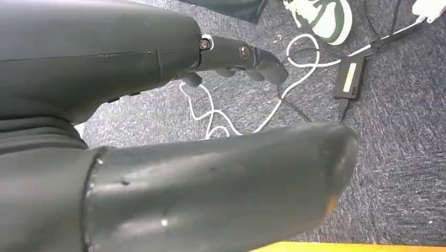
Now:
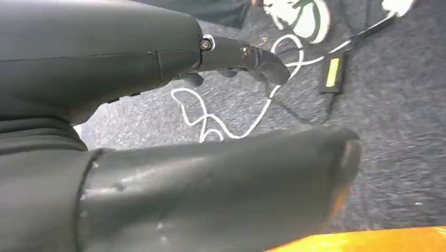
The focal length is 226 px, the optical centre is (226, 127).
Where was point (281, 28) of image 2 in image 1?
[299, 25]
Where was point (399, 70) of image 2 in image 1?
[423, 80]
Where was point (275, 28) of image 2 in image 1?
[292, 25]
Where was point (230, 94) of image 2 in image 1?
[239, 91]
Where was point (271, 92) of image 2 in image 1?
[283, 92]
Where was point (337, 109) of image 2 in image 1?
[351, 116]
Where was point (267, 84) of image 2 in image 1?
[277, 84]
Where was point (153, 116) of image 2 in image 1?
[159, 107]
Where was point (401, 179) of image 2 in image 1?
[415, 195]
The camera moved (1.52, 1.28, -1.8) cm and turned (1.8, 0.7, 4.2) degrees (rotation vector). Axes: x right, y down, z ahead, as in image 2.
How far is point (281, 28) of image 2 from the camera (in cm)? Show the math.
Match in image 1: (299, 25)
Lens distortion: small
With the camera's turn undone = (299, 25) rotated by (-1.8, -0.7, -4.2) degrees = (288, 29)
Shift in x = 288 - 281 = 7 px, too small to triangulate
Depth by eye ≈ 67.9 cm
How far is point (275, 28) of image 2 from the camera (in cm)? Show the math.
Match in image 1: (292, 25)
Lens distortion: small
With the camera's turn undone = (292, 25) rotated by (-1.8, -0.7, -4.2) degrees = (281, 29)
Shift in x = 281 - 275 = 6 px, too small to triangulate
Depth by eye ≈ 69.7 cm
